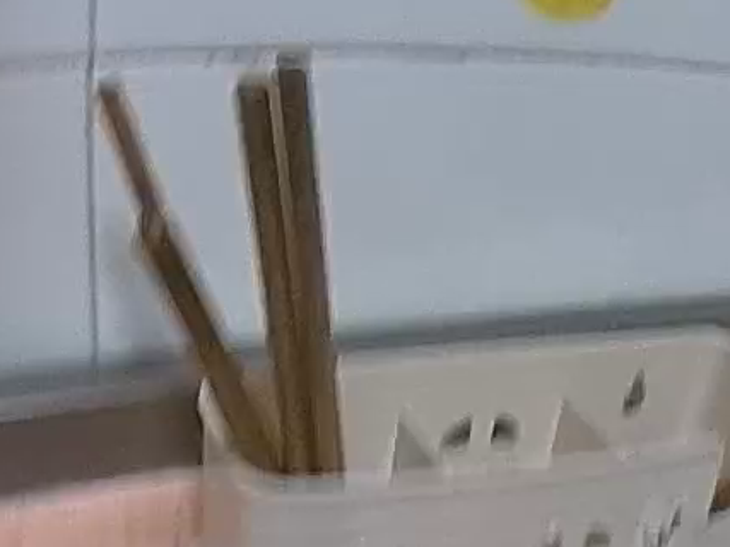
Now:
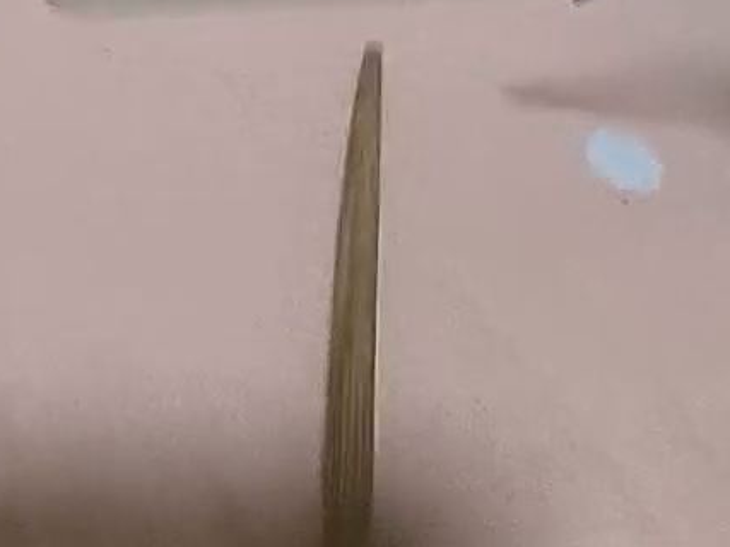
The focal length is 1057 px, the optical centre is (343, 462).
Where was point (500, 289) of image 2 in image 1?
out of view
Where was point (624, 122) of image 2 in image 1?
out of view
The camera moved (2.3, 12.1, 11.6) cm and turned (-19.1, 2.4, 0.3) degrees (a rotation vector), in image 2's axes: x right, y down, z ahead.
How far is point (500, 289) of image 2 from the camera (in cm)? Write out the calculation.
Same point in image 1: out of view, so can't triangulate
Depth ≈ 19.3 cm
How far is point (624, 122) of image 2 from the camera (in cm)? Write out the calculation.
Same point in image 1: out of view, so can't triangulate
Depth ≈ 23.7 cm
